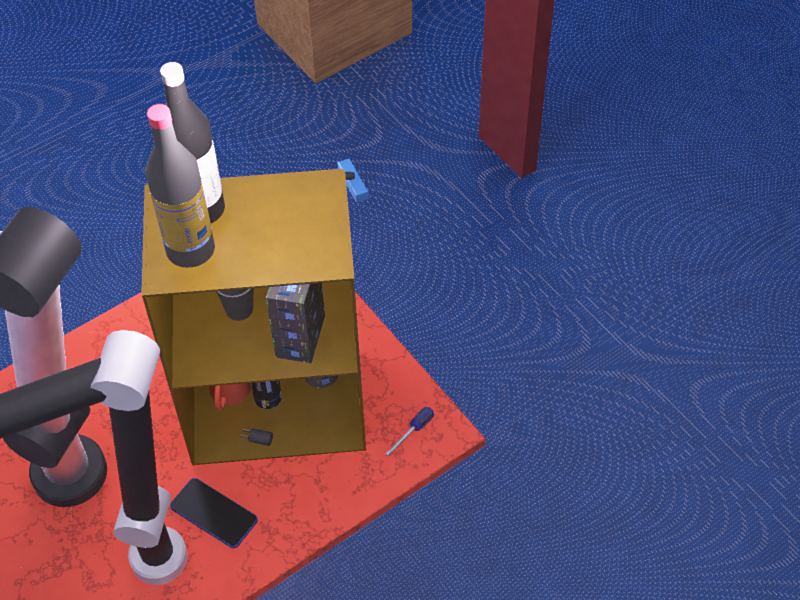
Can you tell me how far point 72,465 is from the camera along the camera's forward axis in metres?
2.326

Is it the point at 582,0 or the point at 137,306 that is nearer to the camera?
the point at 137,306

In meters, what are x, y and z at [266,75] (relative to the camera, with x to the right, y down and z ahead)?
(-0.427, -0.719, 4.229)

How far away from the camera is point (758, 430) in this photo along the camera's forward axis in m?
3.454

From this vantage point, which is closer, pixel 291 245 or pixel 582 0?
pixel 291 245

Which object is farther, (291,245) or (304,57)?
(304,57)

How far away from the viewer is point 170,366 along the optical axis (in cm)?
220.4

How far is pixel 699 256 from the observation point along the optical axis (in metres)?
3.786

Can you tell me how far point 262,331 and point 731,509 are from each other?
1577mm

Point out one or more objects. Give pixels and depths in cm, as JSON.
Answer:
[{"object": "plug", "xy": [259, 436], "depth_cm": 242.5}, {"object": "box", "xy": [296, 320], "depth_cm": 212.7}]

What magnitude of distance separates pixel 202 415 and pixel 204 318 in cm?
27.1

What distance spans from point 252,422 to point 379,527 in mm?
934

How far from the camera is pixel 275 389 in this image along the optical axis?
8.004 ft

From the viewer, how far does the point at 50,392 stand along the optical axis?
1762 mm

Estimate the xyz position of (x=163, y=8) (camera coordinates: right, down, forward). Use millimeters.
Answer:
(-791, -975, 4417)

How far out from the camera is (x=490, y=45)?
3713 mm

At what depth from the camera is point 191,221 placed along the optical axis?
76.06 inches

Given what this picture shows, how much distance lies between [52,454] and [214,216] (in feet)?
1.675
